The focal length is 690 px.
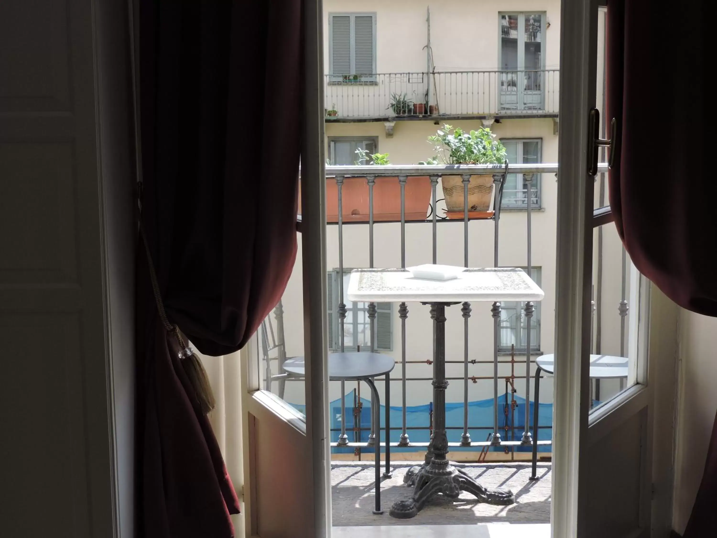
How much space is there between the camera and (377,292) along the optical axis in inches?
100

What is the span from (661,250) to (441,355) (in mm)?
1127

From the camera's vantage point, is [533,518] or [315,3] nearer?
[315,3]

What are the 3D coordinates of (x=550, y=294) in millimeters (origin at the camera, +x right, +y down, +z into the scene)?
(2336, 306, 8359)

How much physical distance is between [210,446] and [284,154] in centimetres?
87

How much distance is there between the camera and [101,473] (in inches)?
69.4

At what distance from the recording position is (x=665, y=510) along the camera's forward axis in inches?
90.2

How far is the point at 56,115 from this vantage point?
166 centimetres

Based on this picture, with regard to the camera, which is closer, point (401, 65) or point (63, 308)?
point (63, 308)

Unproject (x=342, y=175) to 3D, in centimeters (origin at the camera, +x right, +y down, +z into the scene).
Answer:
(-7, -43, 316)

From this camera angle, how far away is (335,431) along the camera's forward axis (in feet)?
15.9

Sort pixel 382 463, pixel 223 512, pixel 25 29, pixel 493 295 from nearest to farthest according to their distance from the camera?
pixel 25 29 → pixel 223 512 → pixel 493 295 → pixel 382 463

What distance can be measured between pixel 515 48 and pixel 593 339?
8495 millimetres

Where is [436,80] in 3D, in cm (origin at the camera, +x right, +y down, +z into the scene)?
(111, -267, 977)

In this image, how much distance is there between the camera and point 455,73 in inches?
383

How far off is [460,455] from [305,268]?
17.1 feet

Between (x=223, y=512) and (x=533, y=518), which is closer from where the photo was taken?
(x=223, y=512)

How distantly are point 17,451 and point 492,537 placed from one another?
5.25 ft

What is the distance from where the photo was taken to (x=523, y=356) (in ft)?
27.3

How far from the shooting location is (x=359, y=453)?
3912 mm

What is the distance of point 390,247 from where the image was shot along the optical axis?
9.34 meters

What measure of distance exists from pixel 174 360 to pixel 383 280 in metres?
1.10

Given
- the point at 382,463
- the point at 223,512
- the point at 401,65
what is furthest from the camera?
the point at 401,65
